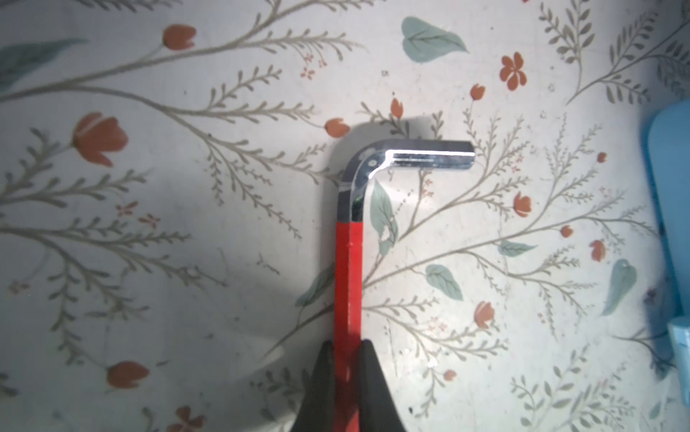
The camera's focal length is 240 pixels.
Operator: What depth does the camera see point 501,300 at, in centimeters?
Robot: 12 centimeters
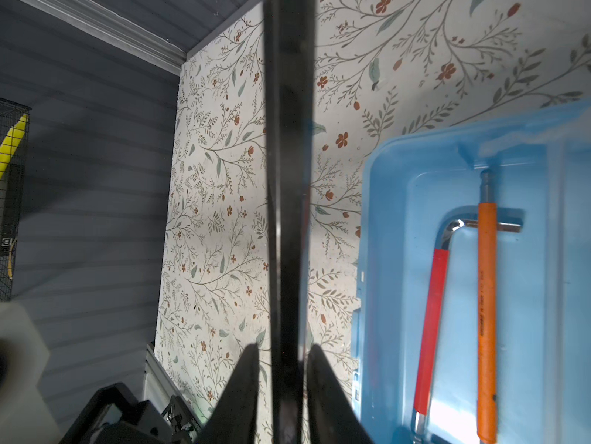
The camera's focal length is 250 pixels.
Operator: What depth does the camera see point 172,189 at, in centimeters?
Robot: 61 centimeters
